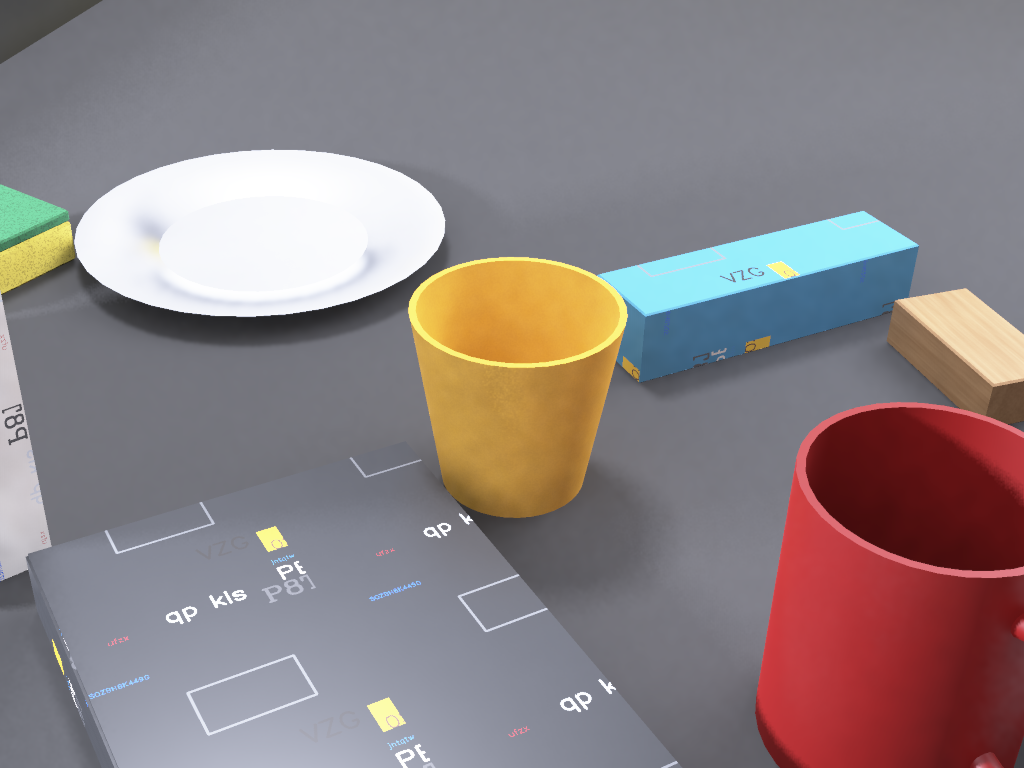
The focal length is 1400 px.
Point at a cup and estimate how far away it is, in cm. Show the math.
Location: (515, 410)
Edge pixels: (506, 257), (557, 508)
Apparent size = √((557 − 506)² + (508 − 257)²) = 256 px
Real size ≈ 11.1 cm
Depth = focal length × real size / apparent size = 1400 × 11.1 / 256 = 60.7 cm
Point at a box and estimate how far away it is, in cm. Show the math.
Location: (759, 292)
Edge pixels: (752, 238), (777, 343)
Apparent size = √((777 − 752)² + (343 − 238)²) = 108 px
Real size ≈ 5.7 cm
Depth = focal length × real size / apparent size = 1400 × 5.7 / 108 = 73.9 cm
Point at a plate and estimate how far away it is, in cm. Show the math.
Location: (259, 233)
Edge pixels: (75, 244), (444, 221)
Apparent size = √((444 − 75)² + (244 − 221)²) = 370 px
Real size ≈ 20.3 cm
Depth = focal length × real size / apparent size = 1400 × 20.3 / 370 = 76.8 cm
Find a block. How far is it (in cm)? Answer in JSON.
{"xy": [963, 351], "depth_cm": 67.1}
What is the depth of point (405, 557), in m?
0.531
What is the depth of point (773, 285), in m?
0.697
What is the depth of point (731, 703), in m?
0.511
